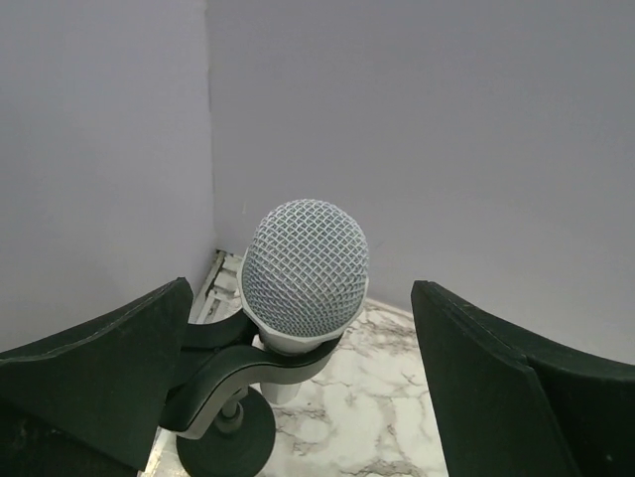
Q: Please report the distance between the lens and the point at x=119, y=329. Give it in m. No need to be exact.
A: ~0.10 m
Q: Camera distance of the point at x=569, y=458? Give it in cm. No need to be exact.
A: ~6 cm
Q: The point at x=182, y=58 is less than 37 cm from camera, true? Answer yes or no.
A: Yes
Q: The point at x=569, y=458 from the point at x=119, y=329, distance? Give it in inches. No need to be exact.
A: ~4 in
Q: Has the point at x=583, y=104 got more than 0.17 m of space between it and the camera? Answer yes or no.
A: Yes
